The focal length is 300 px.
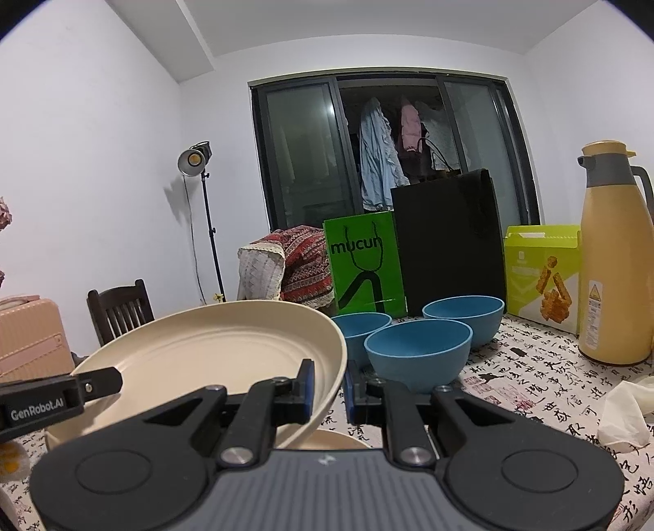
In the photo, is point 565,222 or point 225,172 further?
point 565,222

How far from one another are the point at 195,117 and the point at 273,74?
0.71m

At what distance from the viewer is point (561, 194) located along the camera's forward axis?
222.0cm

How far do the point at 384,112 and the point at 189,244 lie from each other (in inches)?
89.91

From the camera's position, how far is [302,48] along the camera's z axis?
1.93 m

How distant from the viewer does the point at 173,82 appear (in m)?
1.81

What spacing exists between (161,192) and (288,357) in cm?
197.3

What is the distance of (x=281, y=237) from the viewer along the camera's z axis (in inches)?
53.96

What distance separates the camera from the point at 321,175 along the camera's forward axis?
2249mm

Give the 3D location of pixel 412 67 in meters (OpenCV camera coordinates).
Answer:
(0.732, -1.968, 2.006)

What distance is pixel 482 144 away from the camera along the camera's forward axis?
2247 millimetres

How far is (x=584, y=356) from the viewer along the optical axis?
0.34 meters

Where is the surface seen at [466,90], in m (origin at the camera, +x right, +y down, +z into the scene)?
(1.293, -1.911, 2.139)

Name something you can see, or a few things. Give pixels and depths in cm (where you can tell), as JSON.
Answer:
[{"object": "green bag", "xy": [362, 266], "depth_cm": 75.9}, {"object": "black bag", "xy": [448, 245], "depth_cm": 68.2}, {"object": "yellow thermos", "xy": [613, 266]}, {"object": "green box", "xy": [544, 278], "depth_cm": 48.9}]

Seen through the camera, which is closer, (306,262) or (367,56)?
(306,262)

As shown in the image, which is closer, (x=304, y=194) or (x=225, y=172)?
(x=225, y=172)

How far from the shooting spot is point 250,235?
6.873 ft

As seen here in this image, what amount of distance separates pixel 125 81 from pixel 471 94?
2793 mm
